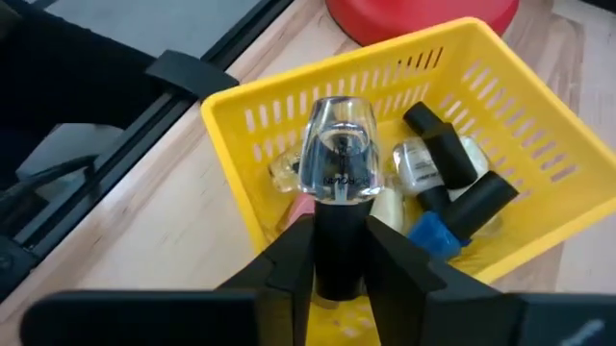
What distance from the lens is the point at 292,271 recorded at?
6.6cm

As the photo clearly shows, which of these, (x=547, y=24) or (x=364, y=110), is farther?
(x=547, y=24)

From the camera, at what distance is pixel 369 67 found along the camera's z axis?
157mm

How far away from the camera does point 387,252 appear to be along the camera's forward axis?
0.252 feet

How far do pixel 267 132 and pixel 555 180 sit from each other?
14.2 centimetres

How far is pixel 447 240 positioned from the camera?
0.13 meters

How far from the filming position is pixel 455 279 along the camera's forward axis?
63 millimetres

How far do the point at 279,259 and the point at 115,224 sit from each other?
13.3 cm

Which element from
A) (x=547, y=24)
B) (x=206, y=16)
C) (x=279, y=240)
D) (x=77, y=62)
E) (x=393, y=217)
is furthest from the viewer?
(x=206, y=16)

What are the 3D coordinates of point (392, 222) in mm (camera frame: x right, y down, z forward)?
(41, 23, 150)

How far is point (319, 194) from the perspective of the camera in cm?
8.9

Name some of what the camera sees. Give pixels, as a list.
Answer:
- clear nail polish bottle [339, 164]

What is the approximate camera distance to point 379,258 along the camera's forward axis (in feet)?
0.27

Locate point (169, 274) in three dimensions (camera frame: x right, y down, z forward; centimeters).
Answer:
(-6.9, 5.0, 15.5)

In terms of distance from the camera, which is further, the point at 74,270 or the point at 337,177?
the point at 74,270

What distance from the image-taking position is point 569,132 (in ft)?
0.46

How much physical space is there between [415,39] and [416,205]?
87mm

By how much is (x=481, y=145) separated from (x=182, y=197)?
17.2 centimetres
